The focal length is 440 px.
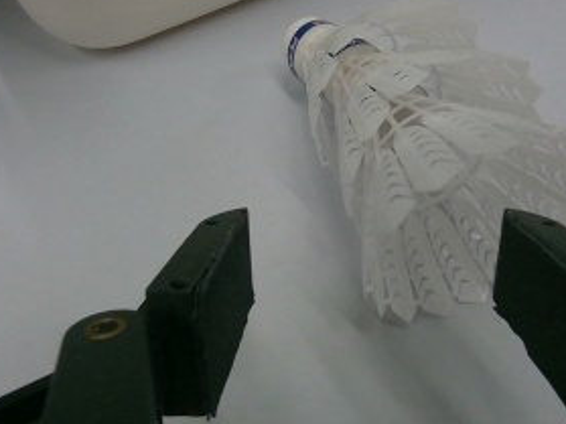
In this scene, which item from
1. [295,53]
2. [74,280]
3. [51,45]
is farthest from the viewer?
[51,45]

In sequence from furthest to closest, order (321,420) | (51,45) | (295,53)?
(51,45) > (295,53) > (321,420)

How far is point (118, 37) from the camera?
205 millimetres

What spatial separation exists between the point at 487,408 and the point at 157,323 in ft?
0.29

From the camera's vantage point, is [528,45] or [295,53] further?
[528,45]

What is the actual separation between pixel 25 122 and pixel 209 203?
0.09m

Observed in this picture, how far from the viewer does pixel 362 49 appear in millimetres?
121

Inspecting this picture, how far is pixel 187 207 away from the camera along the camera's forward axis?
157 millimetres

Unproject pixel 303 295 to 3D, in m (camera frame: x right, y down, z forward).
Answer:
(0.006, 0.025, 0.133)

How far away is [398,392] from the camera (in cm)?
11.3

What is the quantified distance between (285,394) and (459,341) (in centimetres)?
5.0

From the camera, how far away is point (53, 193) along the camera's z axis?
6.56 inches

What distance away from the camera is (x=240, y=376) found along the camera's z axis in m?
0.12

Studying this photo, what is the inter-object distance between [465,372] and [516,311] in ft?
0.13

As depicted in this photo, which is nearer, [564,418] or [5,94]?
[564,418]

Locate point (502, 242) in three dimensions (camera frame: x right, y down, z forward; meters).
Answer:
(0.046, 0.006, 0.088)

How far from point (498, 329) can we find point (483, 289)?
19mm

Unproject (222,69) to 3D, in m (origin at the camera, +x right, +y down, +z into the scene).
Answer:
(-0.026, -0.064, 0.202)

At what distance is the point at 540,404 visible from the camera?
0.350ft

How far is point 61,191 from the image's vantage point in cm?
16.7

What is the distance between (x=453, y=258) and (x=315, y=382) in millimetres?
49

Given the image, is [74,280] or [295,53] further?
[295,53]

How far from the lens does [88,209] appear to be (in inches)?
6.32
